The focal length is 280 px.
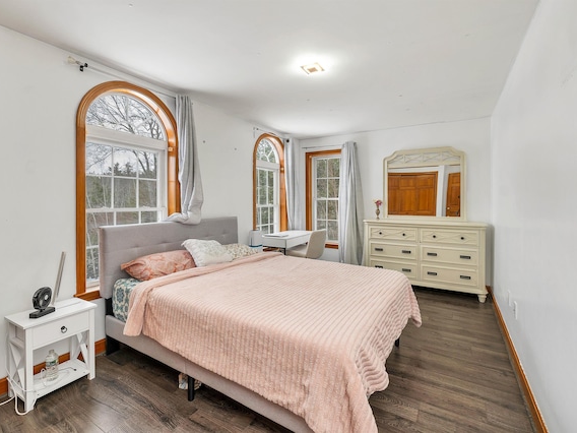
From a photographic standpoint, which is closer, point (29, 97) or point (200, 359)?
point (200, 359)

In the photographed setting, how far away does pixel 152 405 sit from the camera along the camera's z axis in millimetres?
1885

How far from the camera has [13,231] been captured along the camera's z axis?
2.12 m

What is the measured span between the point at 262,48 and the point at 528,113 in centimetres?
198

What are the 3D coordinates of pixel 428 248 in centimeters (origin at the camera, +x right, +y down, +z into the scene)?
(202, 46, 405)

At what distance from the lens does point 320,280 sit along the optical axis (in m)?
2.43

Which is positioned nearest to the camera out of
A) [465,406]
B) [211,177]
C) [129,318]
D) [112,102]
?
[465,406]

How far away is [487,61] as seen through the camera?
2451 mm

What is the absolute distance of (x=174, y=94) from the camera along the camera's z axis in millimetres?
3228

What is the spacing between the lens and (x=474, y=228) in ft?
12.3

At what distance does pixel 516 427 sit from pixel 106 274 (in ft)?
10.2

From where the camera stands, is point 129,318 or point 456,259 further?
point 456,259

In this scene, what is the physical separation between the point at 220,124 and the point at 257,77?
1187 millimetres

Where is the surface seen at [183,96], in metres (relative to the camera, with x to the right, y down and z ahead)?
(-1.16, -1.34, 3.21)

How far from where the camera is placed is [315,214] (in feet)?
18.3

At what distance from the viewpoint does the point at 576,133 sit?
1.13 m

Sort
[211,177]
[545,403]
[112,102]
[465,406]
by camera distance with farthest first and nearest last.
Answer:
1. [211,177]
2. [112,102]
3. [465,406]
4. [545,403]

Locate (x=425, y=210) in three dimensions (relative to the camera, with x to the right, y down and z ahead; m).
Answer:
(2.16, -0.09, 4.41)

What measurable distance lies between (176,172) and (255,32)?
1.80 metres

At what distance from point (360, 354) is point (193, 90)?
3.08 m

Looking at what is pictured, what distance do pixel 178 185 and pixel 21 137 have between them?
135cm

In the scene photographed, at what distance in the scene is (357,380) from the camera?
1244mm

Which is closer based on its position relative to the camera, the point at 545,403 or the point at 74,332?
the point at 545,403
